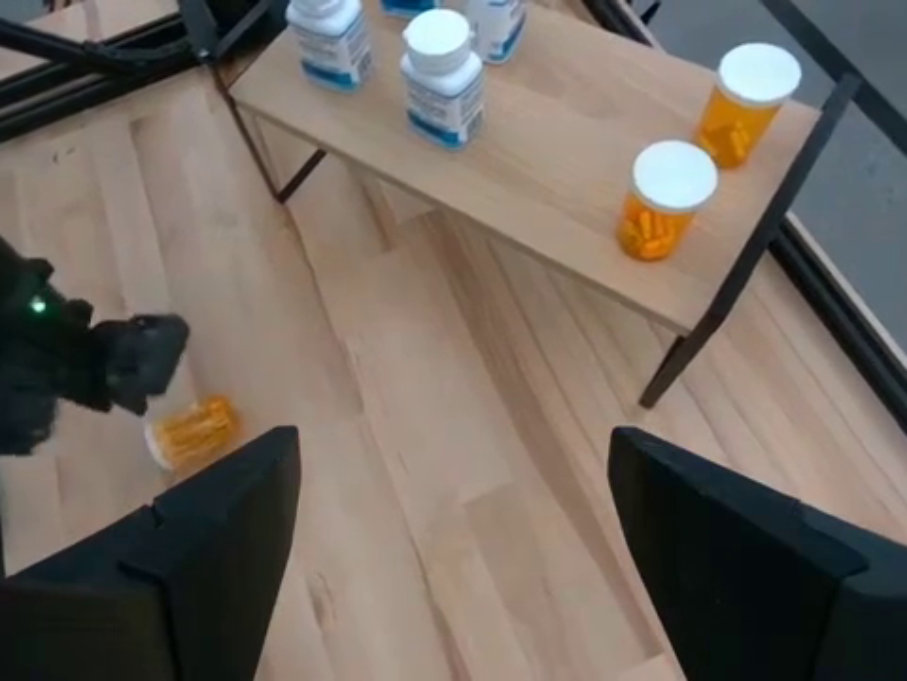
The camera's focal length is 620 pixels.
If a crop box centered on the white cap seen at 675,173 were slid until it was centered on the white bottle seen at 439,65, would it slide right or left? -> Left.
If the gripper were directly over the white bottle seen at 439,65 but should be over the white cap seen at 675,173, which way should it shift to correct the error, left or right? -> Right.
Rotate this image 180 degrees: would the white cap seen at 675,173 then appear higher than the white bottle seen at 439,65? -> Yes.
